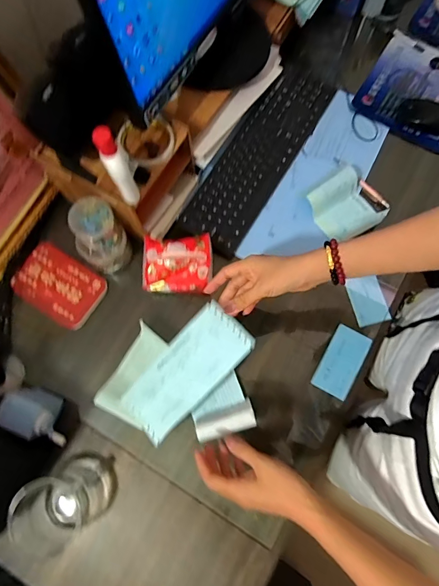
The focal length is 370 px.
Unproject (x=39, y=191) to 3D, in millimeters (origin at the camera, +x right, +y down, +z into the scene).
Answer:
(-336, -189, 693)

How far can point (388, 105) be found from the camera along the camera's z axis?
2.544 ft

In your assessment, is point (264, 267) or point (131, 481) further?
point (131, 481)

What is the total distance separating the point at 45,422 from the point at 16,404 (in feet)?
0.166

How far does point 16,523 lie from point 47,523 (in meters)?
0.045

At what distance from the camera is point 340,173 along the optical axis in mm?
692

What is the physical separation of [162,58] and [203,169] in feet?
0.707

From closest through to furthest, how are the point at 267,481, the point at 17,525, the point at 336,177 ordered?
the point at 267,481 → the point at 17,525 → the point at 336,177

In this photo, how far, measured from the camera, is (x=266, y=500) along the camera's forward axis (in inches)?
17.36

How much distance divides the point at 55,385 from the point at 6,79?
486 millimetres

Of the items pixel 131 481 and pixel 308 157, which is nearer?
pixel 131 481

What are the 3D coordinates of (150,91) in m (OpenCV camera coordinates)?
(-0.100, -0.289, 0.531)

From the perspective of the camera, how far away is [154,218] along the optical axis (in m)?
0.685

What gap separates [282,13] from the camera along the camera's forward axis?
722 mm

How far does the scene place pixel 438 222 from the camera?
1.322ft

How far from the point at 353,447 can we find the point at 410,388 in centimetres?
20.6

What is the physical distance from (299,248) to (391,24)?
0.604 meters

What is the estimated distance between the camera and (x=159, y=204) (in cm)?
69.3

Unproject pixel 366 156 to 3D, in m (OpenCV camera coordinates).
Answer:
(0.293, -0.273, 0.738)

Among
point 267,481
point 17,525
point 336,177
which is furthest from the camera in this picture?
point 336,177

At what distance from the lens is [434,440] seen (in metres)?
0.396

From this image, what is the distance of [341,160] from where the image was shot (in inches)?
29.18

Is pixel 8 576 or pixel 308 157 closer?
pixel 8 576
